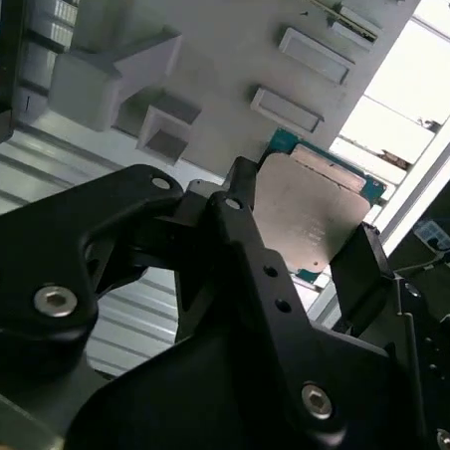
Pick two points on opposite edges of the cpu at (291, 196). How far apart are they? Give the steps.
True size ≈ 4.4 cm
Edge pixels: (258, 170), (347, 239)
Size in pixels = sqrt((347 - 258)^2 + (239 - 170)^2) = 113 px
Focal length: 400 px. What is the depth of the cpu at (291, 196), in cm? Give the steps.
Distance from the camera = focal length * true size / size in pixels = 400 * 4.4 / 113 = 15.6 cm
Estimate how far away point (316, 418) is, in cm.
6.0
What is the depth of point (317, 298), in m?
0.432
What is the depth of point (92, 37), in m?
0.297
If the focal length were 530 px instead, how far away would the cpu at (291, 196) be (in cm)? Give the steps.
Distance from the camera = focal length * true size / size in pixels = 530 * 4.4 / 113 = 20.6 cm
